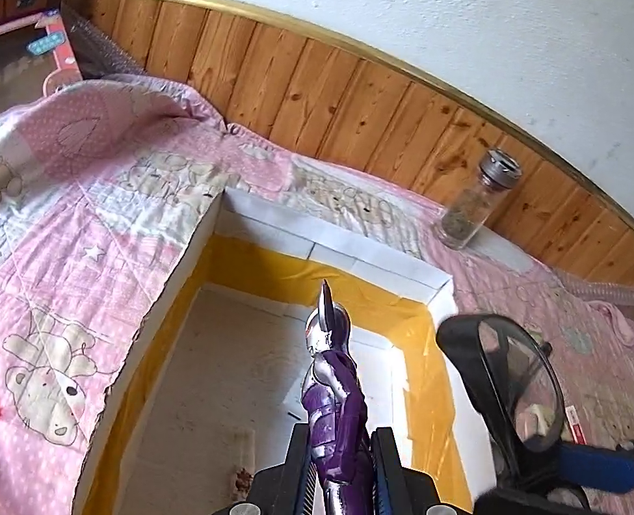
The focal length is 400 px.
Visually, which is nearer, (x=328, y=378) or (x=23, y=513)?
(x=328, y=378)

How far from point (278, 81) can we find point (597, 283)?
80.1 cm

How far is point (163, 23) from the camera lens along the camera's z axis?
1.944 ft

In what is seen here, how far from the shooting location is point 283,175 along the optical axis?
0.635 meters

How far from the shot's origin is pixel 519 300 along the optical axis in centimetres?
63.7

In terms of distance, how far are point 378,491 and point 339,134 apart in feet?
2.183

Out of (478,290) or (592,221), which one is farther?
(592,221)

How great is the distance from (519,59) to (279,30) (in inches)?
15.55

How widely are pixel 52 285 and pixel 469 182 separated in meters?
0.615

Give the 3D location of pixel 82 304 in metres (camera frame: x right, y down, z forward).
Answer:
(-0.222, 0.035, 0.330)

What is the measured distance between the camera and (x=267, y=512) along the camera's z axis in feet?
0.238

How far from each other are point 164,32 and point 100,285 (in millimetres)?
505

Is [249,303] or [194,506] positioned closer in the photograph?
[194,506]

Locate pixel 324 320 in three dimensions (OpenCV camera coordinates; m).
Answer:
(0.002, 0.020, 0.125)

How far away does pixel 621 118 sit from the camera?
0.560 metres

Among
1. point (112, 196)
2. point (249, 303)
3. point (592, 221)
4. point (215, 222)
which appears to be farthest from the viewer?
point (592, 221)

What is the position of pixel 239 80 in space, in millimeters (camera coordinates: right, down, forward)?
(-137, -318, 652)

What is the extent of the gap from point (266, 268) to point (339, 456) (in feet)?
0.951

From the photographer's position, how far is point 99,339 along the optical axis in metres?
0.312

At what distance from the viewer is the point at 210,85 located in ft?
2.166

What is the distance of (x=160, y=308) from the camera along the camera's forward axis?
23.5 cm

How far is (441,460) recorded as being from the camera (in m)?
0.260

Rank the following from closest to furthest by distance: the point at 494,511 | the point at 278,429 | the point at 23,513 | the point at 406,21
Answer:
1. the point at 494,511
2. the point at 23,513
3. the point at 278,429
4. the point at 406,21
